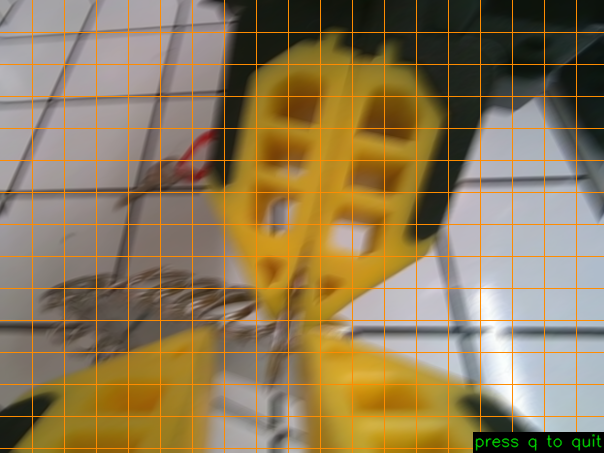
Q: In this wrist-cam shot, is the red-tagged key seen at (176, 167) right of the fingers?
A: nope
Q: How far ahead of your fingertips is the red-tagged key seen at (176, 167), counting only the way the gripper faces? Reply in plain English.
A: The fingertips would draw level with the red-tagged key seen at (176, 167) after a forward move of 9.0 inches.
